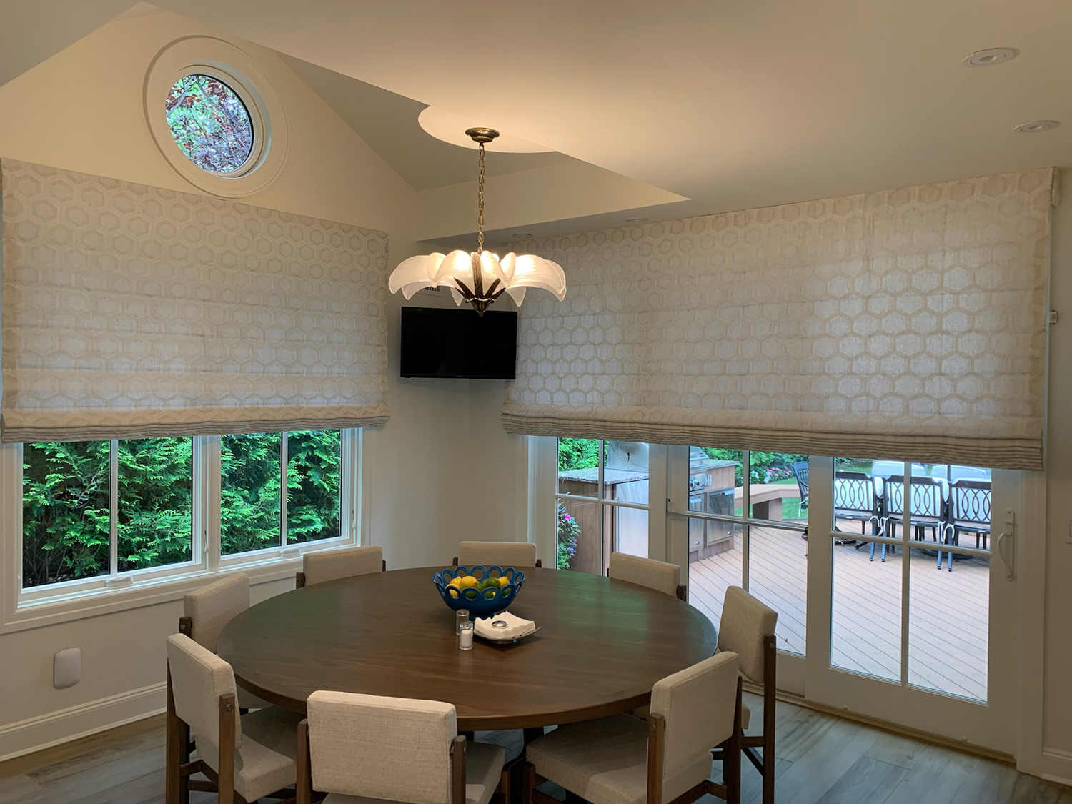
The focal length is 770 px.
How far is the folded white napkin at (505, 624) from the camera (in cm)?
276.2
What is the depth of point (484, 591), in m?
2.830
